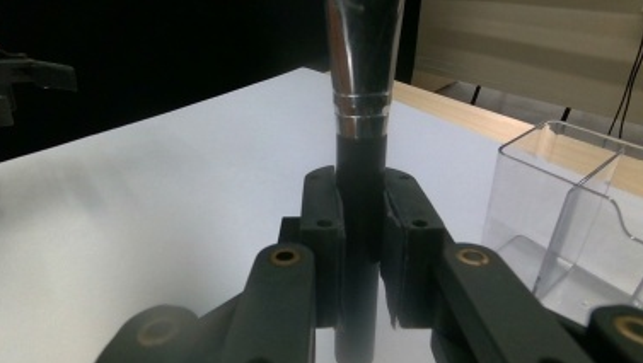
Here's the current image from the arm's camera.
### Estimate the camera's range to the makeup brush at column 360, row 142. In centimetres, please.
7.5cm

### So how far away from us is the surface at column 555, row 265 in this picture (centimetres)?
20.9cm

### Determine whether the surface at column 440, row 60 is positioned farther from the camera than the surface at column 573, row 29.
Yes

### Could you tell me how far apart the surface at column 440, row 60 and the makeup brush at column 360, row 142 really are (centimetres)?
172.1cm

### Is the surface at column 236, row 103 farther from the camera than the surface at column 364, row 55, or is it the other way around?
The surface at column 236, row 103

### Is the surface at column 623, row 101 nearer than 50cm to the camera or not?
No

### Depth of the surface at column 212, row 282 from the viewer (centimetres)?
28.2cm

